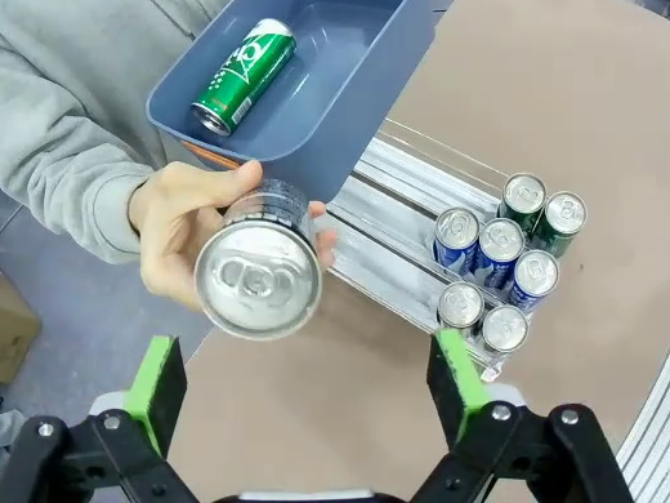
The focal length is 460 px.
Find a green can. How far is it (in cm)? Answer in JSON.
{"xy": [263, 52], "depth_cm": 48.1}
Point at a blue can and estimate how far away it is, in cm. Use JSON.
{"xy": [501, 241], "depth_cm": 48.3}
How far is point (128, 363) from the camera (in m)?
1.654
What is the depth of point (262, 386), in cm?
63.0
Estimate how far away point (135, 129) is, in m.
0.575
